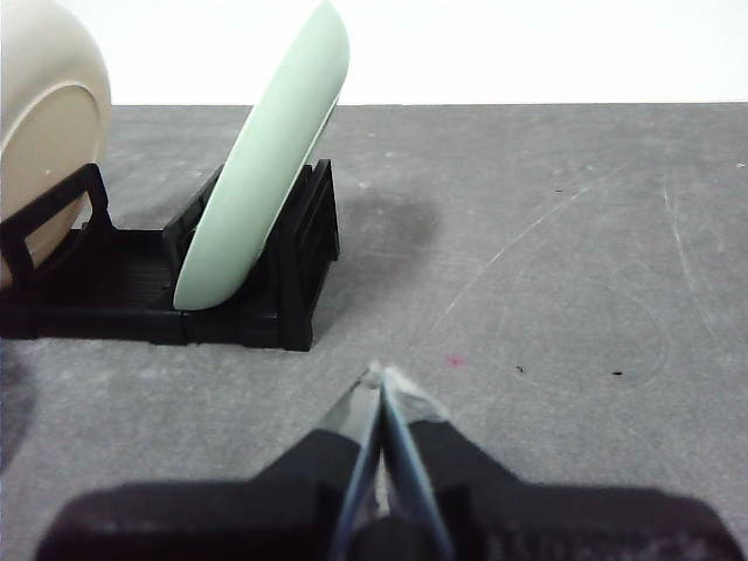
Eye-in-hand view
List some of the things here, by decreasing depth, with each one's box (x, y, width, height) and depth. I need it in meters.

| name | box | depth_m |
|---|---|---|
| black dish rack | [0, 160, 339, 191] | 0.384 |
| light green plate | [173, 0, 175, 310] | 0.235 |

